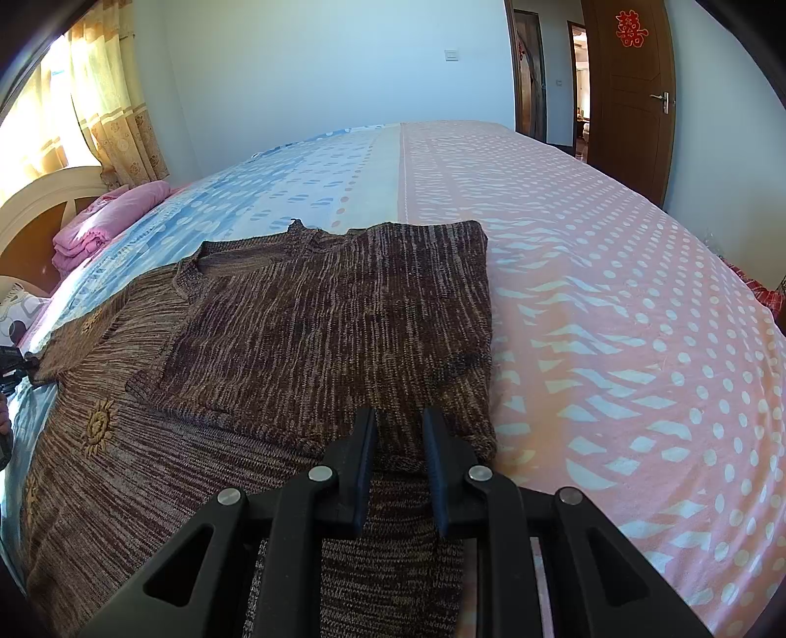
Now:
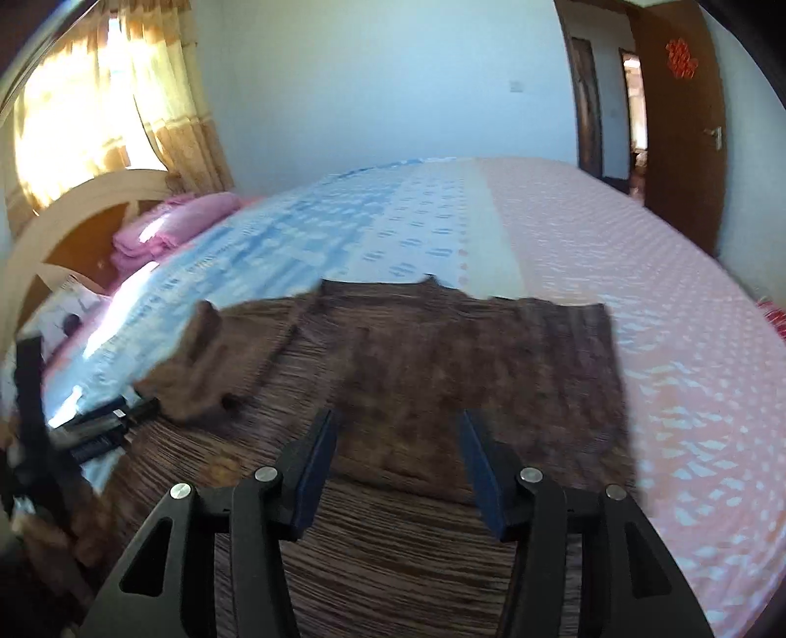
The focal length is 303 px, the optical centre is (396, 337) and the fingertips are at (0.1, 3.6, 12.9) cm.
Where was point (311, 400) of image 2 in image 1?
[165, 348]
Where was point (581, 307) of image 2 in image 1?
[446, 225]
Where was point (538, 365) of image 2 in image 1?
[375, 288]
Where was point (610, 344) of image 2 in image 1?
[477, 260]
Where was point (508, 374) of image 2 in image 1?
[340, 300]
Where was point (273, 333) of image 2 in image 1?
[155, 297]
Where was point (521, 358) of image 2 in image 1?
[359, 282]
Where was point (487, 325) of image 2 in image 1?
[333, 255]
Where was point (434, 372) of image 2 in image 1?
[268, 307]
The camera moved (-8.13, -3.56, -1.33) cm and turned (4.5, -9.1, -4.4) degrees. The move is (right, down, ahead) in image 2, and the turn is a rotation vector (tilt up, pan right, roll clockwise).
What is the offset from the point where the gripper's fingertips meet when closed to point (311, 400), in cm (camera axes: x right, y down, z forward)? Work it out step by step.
Same point in image 1: (165, 348)
Lens distortion: too large to triangulate
Depth by eye ≈ 22.3 cm
Right of the camera ≈ -6.5 cm
Down from the camera ≈ 4.8 cm
From the fingertips = (right, down, depth) − fingertips = (-6.5, 4.8, 22.3) − (0.1, 3.6, 12.9) = (-6.6, 1.2, 9.4) cm
Between the fingers? no
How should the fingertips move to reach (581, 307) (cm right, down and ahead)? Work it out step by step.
Same point in image 1: (446, 225)
Lens distortion: too large to triangulate
Depth by eye ≈ 21.6 cm
Right of the camera ≈ 15.4 cm
Down from the camera ≈ -2.5 cm
From the fingertips = (right, down, depth) − fingertips = (15.4, -2.5, 21.6) − (0.1, 3.6, 12.9) = (15.3, -6.1, 8.7) cm
Between the fingers? no
